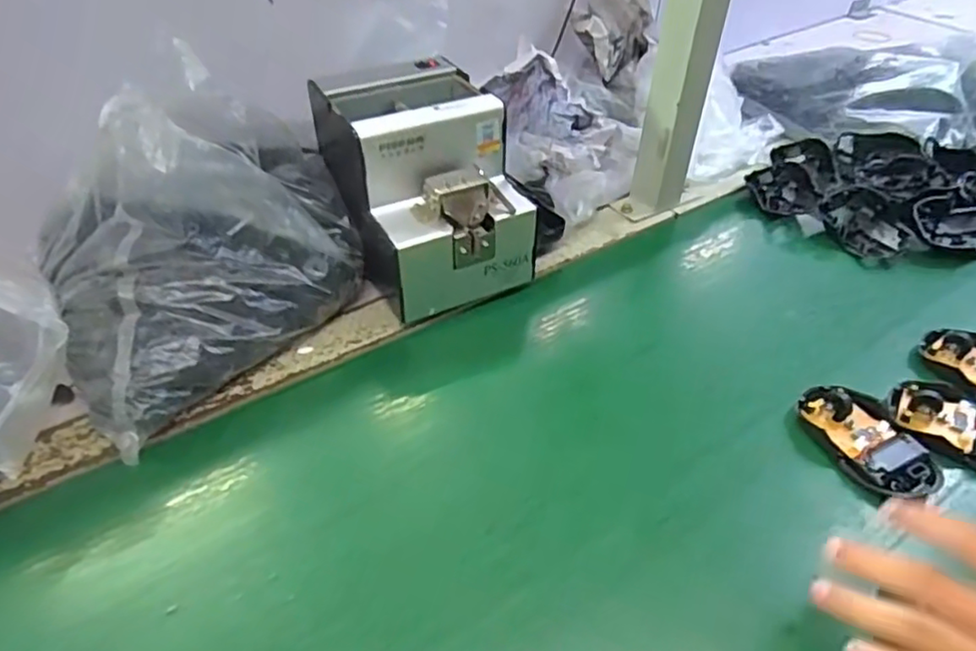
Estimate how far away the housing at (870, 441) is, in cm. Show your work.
Endpoints: (812, 387), (925, 499)
Real size ≈ 10.7 cm
Size in pixels = √((925 − 812)² + (499 − 387)²) = 159 px
Focal length ≈ 640 px
Distance from the camera = focal length × real size ÷ size in pixels = 640 × 10.7 ÷ 159 = 43.1 cm
